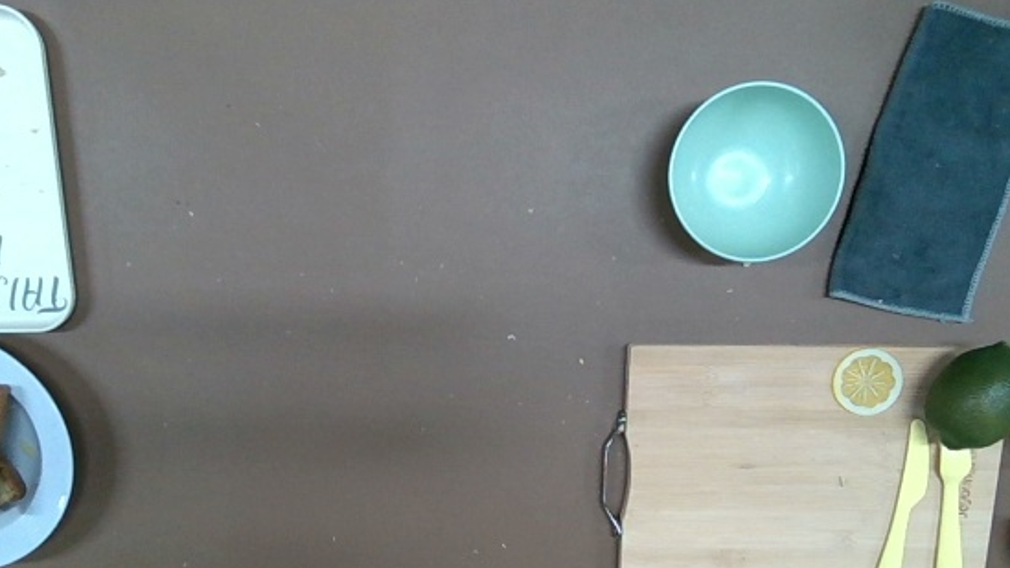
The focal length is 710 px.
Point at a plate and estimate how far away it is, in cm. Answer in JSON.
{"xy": [35, 440], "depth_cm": 62.3}
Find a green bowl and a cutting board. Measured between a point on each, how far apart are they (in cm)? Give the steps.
Green bowl: at (758, 164), depth: about 57.4 cm
Cutting board: at (762, 488), depth: about 62.4 cm
Offset across the image: about 27.2 cm
Depth offset = 62.4 - 57.4 = 5.0 cm
Straight-line distance = sqrt(offset across the image^2 + depth offset^2) = sqrt(27.2^2 + 5.0^2) = 27.7 cm
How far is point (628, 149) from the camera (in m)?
0.59
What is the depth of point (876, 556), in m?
0.63
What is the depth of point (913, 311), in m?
0.60
